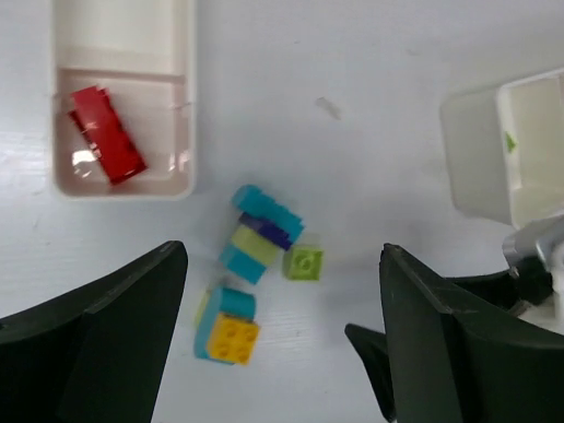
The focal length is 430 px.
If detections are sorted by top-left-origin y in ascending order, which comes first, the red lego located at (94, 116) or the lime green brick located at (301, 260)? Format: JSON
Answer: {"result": "the red lego"}
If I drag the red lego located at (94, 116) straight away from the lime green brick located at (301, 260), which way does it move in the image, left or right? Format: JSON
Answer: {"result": "left"}
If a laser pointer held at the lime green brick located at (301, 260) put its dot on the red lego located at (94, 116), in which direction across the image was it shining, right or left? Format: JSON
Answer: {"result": "left"}
